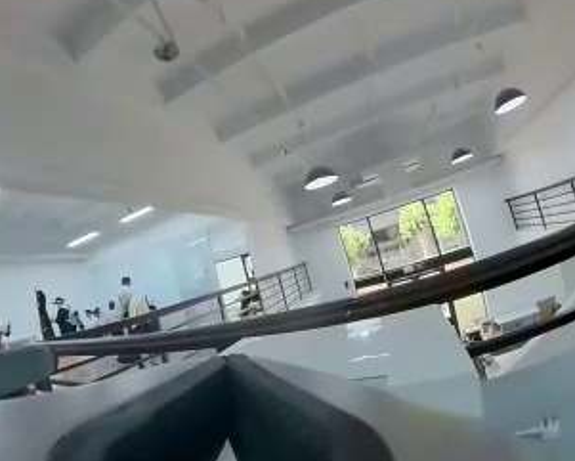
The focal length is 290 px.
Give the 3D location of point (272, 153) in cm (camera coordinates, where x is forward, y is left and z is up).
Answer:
(555.5, 27.5, 149.9)

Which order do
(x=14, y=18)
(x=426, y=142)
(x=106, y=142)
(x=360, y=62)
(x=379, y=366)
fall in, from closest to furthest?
(x=379, y=366), (x=14, y=18), (x=106, y=142), (x=360, y=62), (x=426, y=142)

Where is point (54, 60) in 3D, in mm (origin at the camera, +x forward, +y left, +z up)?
(1930, 2166, 1652)

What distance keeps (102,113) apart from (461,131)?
6307 millimetres

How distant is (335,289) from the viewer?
6.00 m

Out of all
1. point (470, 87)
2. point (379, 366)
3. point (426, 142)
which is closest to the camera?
point (379, 366)

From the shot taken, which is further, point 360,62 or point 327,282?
point 327,282

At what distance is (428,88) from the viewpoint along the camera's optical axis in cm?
468.1

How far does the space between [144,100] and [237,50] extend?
52.72 inches

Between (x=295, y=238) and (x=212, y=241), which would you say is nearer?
(x=212, y=241)

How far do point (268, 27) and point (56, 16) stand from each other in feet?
7.56

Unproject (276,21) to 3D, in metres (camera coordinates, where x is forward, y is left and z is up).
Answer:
(2.957, 0.049, 2.449)

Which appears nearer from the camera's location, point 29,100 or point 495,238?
point 29,100

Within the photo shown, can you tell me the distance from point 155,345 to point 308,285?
522.5cm

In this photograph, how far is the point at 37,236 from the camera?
398.8 centimetres

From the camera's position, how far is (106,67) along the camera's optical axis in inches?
99.21

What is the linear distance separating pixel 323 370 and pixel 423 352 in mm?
134

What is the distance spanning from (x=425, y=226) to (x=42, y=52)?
6635 millimetres

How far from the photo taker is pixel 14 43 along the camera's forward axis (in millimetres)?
1539

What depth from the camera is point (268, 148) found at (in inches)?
218.14

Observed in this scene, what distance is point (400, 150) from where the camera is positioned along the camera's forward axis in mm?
5793

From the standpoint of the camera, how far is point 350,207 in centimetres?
616.2

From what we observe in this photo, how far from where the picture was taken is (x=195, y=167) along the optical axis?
13.093 ft
